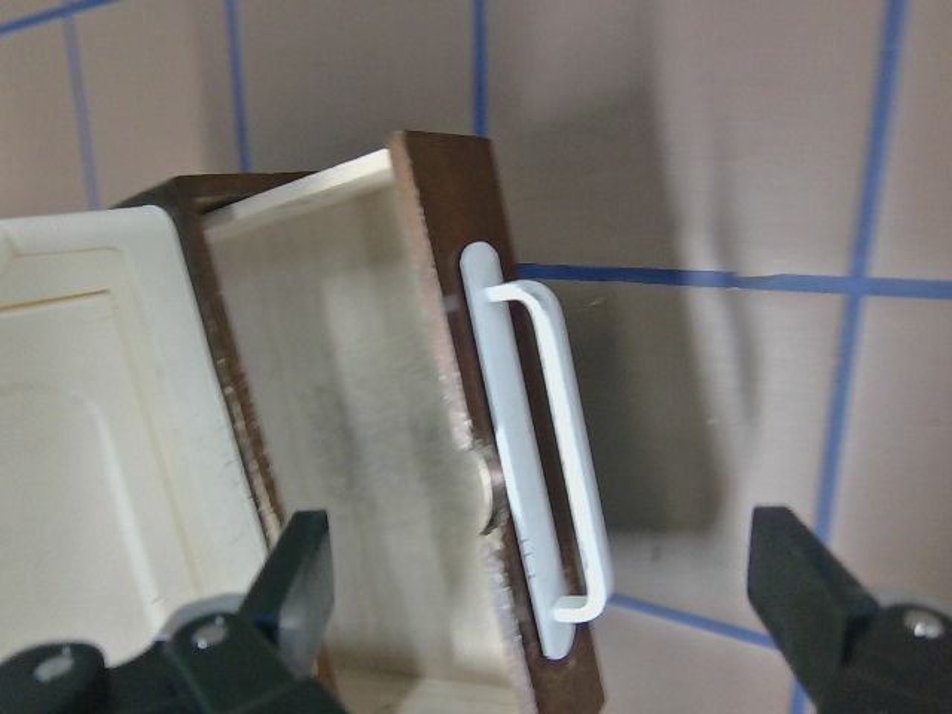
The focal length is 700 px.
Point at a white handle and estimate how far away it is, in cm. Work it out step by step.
Pixel: (557, 609)
Opposite edges: (509, 283), (580, 621)
Apparent size = sqrt((580 - 509)^2 + (621 - 283)^2) = 345 px
Physical size ≈ 15.3 cm
Depth = focal length * physical size / apparent size = 700 * 15.3 / 345 = 31.0 cm
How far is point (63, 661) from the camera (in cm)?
9.3
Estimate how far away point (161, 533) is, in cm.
31.4
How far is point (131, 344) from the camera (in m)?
0.301
